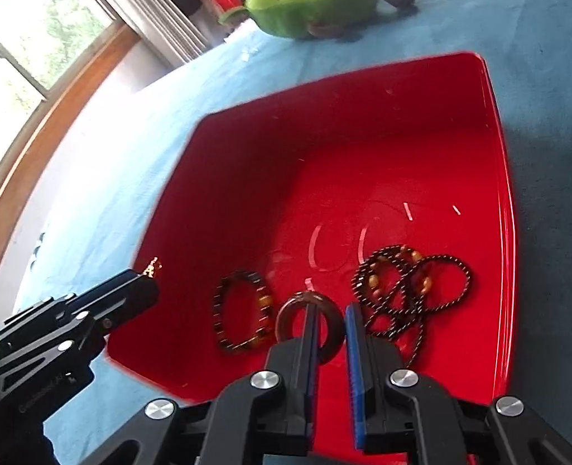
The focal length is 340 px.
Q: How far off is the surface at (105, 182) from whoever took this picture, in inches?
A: 22.2
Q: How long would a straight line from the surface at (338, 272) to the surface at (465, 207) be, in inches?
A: 3.7
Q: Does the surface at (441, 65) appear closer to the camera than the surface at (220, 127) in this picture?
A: Yes
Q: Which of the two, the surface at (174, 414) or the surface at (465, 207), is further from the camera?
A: surface at (465, 207)
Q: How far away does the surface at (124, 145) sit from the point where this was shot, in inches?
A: 23.9
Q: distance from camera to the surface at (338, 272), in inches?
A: 9.0
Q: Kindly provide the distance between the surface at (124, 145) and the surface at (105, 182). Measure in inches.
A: 3.5
